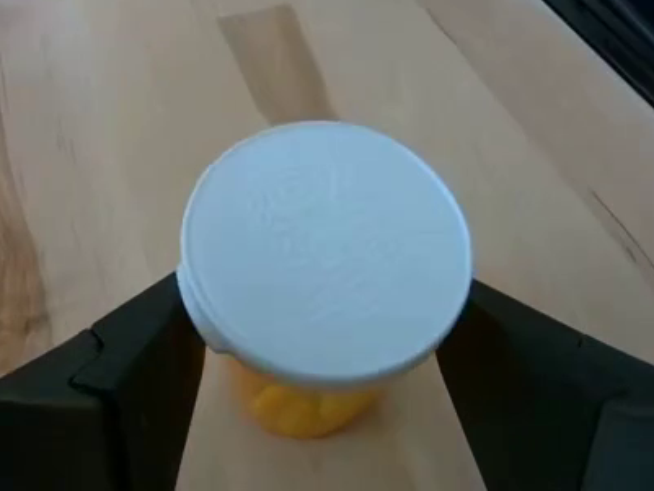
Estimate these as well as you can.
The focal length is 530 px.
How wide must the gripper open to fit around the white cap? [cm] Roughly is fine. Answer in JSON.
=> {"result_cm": 4}
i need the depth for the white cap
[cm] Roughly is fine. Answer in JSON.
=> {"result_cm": 8}
